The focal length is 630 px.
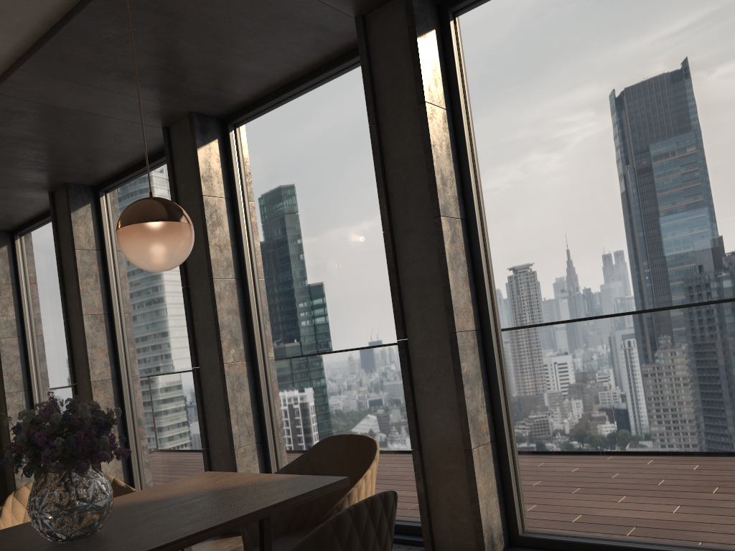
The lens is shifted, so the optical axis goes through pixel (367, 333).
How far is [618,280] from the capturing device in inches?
118

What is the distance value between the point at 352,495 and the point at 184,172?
322cm

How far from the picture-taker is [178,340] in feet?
17.3

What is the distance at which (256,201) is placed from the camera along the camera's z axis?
4.56 meters

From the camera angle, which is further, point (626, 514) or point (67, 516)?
point (626, 514)

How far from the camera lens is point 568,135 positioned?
3.10 meters

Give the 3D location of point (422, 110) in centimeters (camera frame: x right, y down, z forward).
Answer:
(28, -115, 327)

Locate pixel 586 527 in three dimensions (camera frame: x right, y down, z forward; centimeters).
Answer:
(109, 97, 317)

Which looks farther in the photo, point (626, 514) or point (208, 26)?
point (208, 26)

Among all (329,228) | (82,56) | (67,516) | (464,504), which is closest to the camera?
(67,516)

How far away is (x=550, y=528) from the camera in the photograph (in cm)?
329

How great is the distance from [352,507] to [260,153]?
11.7 ft

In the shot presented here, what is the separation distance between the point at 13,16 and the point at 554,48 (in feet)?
8.85

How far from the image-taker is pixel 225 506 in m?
1.90

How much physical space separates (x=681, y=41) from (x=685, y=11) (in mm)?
121

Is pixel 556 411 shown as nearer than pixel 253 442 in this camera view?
Yes

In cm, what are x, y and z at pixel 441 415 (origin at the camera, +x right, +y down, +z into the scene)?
(39, 44, 336)

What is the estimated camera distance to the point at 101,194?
19.3ft

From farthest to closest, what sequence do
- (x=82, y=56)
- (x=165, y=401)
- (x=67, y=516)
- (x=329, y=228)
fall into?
(x=165, y=401) → (x=329, y=228) → (x=82, y=56) → (x=67, y=516)

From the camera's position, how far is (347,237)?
4.04 m

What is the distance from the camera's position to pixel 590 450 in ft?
10.3

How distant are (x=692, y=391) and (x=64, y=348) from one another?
593cm

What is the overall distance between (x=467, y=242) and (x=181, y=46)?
77.1 inches
